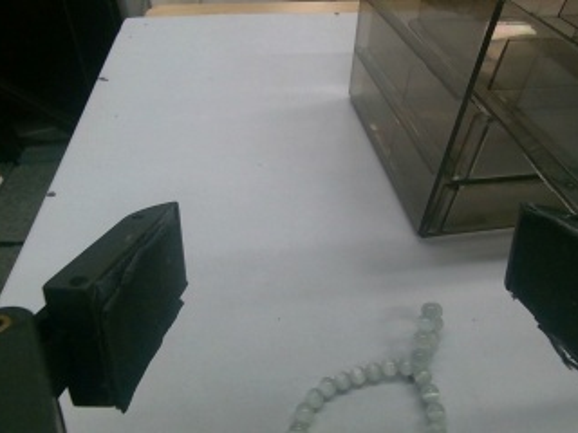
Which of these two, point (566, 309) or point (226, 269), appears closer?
point (566, 309)

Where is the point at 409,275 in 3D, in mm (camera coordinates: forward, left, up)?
(165, -51, -25)

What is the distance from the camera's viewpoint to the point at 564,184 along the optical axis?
92 millimetres

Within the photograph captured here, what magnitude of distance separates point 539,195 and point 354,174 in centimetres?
8.8

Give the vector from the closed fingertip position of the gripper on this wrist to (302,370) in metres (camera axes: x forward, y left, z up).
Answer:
(0.025, 0.010, -0.048)

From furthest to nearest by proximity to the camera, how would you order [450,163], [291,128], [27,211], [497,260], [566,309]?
[27,211] > [291,128] > [497,260] > [450,163] > [566,309]

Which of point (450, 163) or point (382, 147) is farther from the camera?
point (382, 147)

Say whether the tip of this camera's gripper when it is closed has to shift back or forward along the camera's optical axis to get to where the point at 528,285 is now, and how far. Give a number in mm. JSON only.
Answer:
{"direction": "back", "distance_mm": 24}

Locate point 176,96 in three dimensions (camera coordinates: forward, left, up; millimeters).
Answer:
(266, 76, 81)

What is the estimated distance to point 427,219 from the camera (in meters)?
0.170

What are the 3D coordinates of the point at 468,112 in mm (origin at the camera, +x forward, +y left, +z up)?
(135, -63, 37)

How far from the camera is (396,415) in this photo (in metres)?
0.126

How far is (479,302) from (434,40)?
10.6cm

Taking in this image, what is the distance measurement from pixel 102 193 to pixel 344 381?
0.481ft

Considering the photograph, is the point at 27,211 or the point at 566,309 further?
the point at 27,211

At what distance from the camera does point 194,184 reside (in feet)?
0.669

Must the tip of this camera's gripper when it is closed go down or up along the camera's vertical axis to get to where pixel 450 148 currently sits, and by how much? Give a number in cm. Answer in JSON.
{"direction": "up", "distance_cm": 3.2}

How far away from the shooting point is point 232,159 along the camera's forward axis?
0.717 feet

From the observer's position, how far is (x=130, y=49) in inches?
12.51

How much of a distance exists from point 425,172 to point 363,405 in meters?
0.096

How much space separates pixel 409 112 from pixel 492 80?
2.15 inches

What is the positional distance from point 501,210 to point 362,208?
63mm

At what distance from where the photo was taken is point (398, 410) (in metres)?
0.127

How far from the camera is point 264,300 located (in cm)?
15.6

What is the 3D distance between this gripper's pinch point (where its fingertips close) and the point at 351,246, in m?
0.066

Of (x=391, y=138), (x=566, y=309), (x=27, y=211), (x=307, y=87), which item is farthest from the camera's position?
(x=27, y=211)

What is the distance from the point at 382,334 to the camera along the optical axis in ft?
0.479
